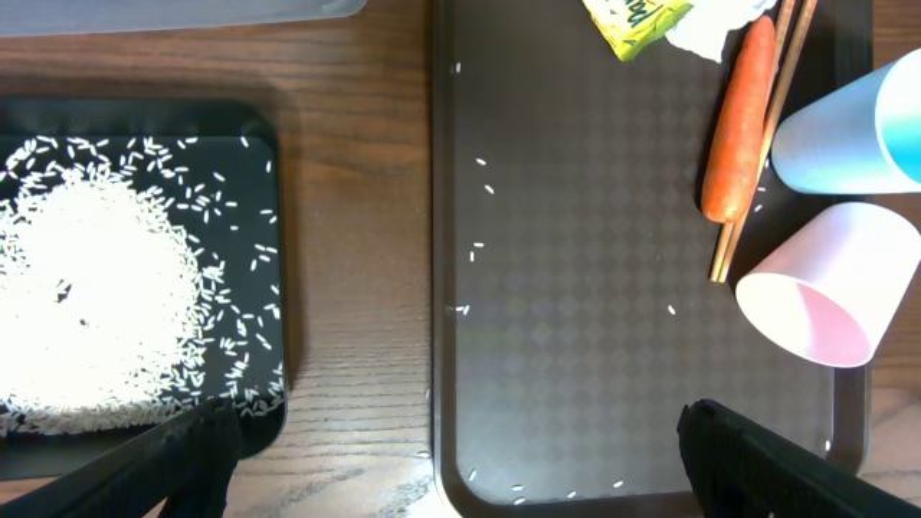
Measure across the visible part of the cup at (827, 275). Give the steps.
True size ~ 10.1 cm
Edges: (790, 350), (863, 203)
Size in pixels = sqrt((863 - 790)**2 + (350 - 203)**2) = 164 px
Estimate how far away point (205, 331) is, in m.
0.268
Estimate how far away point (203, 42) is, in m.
0.271
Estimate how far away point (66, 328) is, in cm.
25.8
